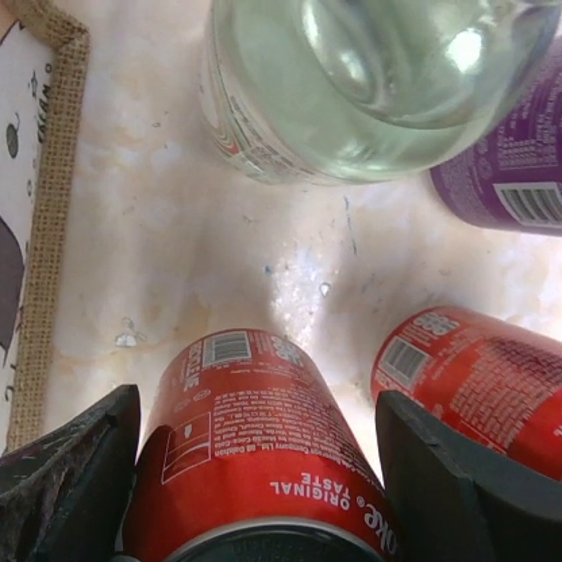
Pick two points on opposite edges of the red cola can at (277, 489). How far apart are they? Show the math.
Real size ≈ 5.4 cm
Edges: (134, 489), (382, 489)
Apparent size = 382 - 134 = 248 px
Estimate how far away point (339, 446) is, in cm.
11.8
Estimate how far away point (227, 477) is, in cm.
10.1
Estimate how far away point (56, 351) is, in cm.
20.8
